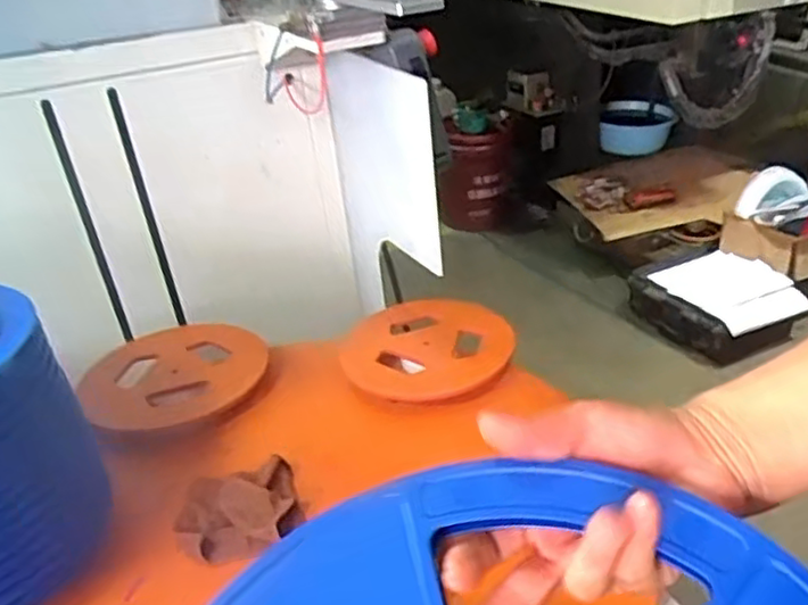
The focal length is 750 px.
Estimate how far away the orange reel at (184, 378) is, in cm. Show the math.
Edges: (84, 411), (266, 343)
Actual size ≈ 30.2 cm
Size in the image = √((266 − 84)² + (411 − 343)²) = 194 px
Distance from the camera = focal length × actual size ÷ size in the image = 750 × 30.2 ÷ 194 = 116.8 cm
